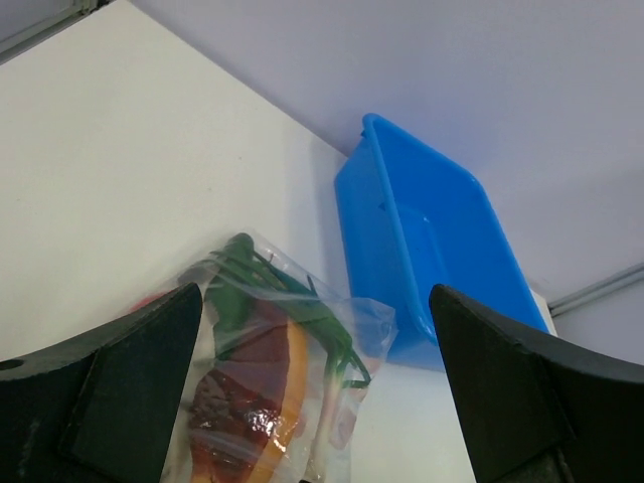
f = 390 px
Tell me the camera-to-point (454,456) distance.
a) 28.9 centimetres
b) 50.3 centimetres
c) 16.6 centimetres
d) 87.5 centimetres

b) 50.3 centimetres

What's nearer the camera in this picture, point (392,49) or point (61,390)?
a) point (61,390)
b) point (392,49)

a) point (61,390)

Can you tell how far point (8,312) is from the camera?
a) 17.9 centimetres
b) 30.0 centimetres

b) 30.0 centimetres

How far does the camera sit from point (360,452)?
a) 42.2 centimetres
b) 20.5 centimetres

a) 42.2 centimetres

